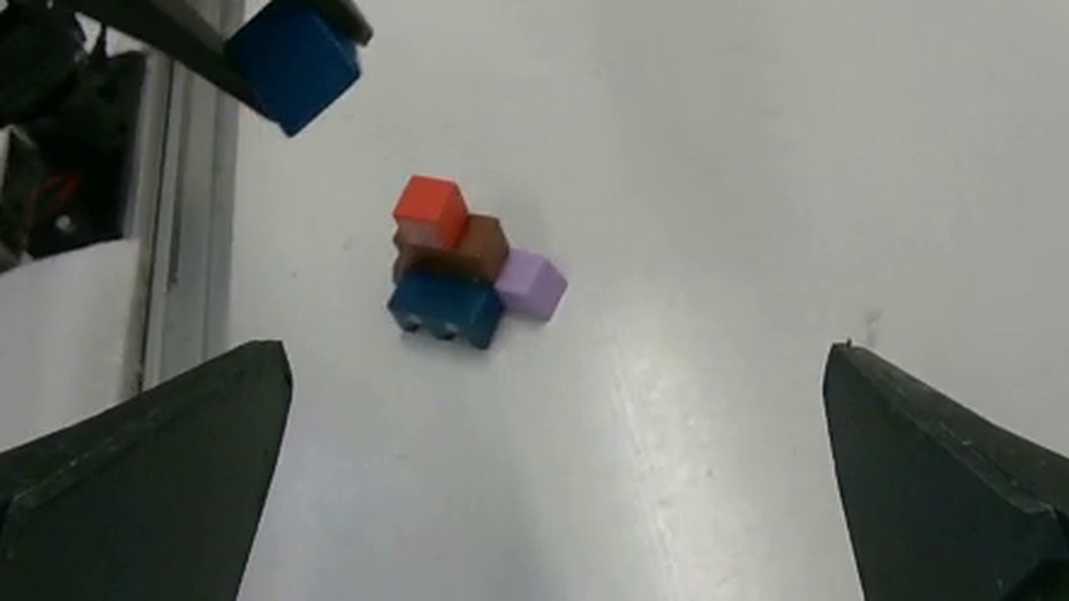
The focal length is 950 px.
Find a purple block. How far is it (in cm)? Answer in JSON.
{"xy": [532, 283], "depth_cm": 56.1}
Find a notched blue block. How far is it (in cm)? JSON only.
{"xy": [290, 54], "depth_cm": 27.7}
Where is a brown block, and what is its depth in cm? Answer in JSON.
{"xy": [478, 254], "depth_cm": 54.3}
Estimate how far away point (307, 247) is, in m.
0.64
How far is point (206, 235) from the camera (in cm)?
65.9
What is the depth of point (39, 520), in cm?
8.4
